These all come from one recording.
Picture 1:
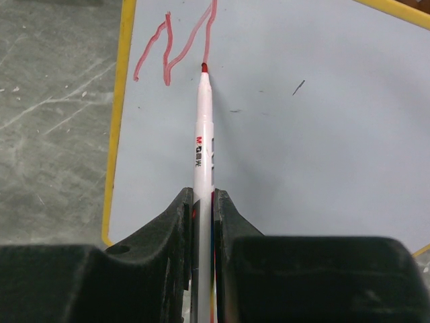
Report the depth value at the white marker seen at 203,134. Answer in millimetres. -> approximately 149 mm
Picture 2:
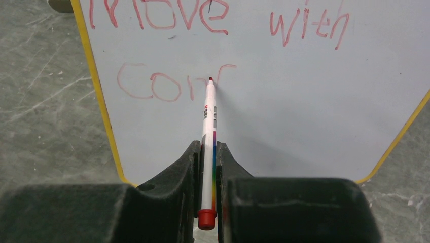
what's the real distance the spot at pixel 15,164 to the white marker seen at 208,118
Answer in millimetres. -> approximately 306 mm
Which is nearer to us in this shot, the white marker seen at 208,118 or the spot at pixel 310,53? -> the white marker seen at 208,118
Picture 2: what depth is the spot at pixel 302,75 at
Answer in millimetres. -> approximately 214 mm
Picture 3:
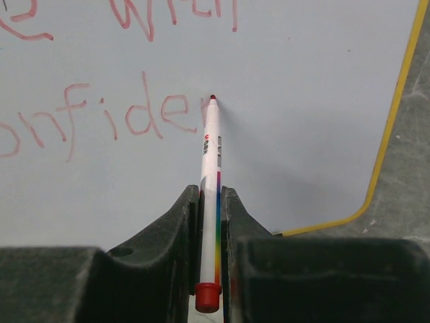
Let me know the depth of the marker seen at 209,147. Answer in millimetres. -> approximately 165 mm
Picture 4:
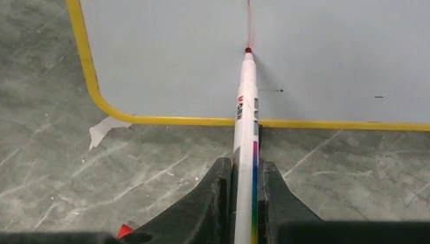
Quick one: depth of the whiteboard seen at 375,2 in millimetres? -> approximately 186 mm
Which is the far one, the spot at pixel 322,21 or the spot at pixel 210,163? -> the spot at pixel 210,163
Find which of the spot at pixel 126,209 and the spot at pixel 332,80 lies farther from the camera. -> the spot at pixel 126,209
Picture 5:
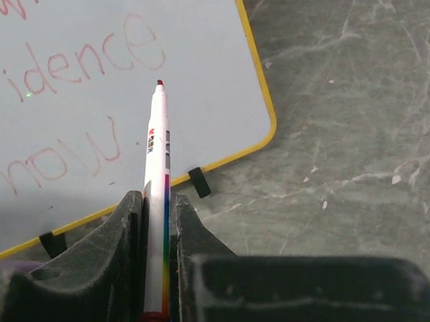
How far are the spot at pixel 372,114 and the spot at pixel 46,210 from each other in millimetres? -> approximately 357 mm
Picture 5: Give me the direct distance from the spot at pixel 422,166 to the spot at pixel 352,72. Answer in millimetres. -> approximately 132 mm
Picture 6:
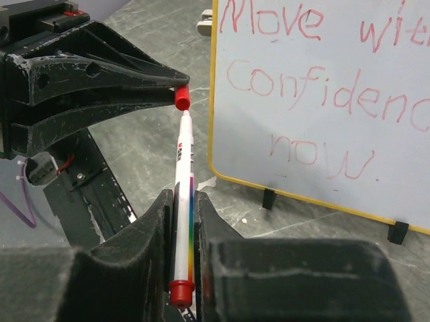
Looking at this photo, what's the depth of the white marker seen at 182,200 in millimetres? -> approximately 137 mm
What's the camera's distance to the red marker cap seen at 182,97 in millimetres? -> approximately 203 mm
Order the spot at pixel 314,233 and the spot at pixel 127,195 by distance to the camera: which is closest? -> the spot at pixel 314,233
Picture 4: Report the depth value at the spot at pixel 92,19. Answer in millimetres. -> approximately 195 mm
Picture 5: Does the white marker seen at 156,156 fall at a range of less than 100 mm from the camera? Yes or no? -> no
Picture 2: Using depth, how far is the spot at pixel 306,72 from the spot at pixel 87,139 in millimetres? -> approximately 303 mm
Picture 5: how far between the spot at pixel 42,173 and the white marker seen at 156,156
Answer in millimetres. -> approximately 239 mm
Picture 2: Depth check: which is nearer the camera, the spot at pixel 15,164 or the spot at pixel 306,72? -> the spot at pixel 306,72
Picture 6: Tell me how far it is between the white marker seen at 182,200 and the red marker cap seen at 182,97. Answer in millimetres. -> approximately 92 mm
